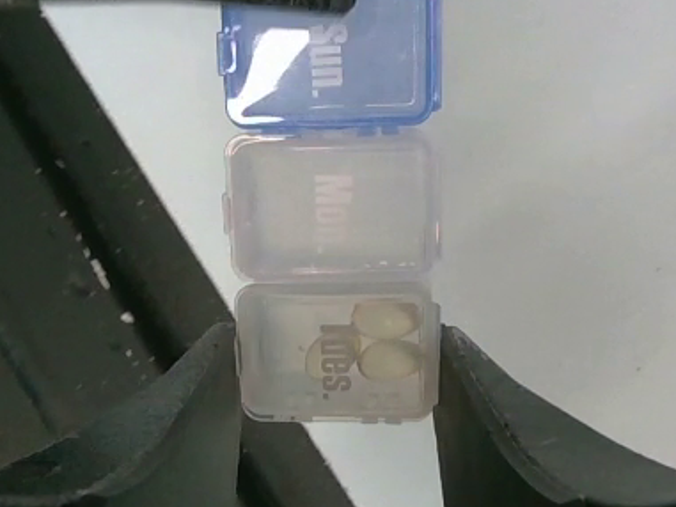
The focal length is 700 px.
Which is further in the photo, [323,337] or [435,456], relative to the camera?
[435,456]

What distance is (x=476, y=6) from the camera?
30.0 cm

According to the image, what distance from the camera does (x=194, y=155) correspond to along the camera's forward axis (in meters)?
0.318

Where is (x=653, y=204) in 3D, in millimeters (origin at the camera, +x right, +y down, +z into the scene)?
(131, -20, 286)

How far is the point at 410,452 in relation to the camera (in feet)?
0.980

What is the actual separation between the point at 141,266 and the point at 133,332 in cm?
3.0

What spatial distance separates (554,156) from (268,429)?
0.173 meters

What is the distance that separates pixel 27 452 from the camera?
0.321 metres

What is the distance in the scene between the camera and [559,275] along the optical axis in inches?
11.46

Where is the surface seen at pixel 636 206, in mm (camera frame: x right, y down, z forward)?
(124, -20, 287)

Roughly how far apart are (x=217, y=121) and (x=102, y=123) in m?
0.058

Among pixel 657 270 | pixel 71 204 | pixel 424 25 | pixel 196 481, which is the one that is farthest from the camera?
pixel 71 204

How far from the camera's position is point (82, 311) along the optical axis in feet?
1.050

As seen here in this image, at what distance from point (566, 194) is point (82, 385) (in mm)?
232

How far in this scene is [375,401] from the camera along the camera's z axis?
13.7 cm

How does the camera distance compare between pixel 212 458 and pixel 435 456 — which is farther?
pixel 435 456

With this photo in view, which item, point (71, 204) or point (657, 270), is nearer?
point (657, 270)

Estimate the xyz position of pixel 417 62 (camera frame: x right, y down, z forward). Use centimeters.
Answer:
(1.4, -3.4, 12.4)

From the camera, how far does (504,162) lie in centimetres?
29.6

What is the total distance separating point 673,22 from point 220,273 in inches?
8.75

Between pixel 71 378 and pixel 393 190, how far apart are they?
0.242 meters

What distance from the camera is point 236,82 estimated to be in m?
0.129

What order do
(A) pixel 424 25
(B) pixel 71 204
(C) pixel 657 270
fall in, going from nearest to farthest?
(A) pixel 424 25 → (C) pixel 657 270 → (B) pixel 71 204
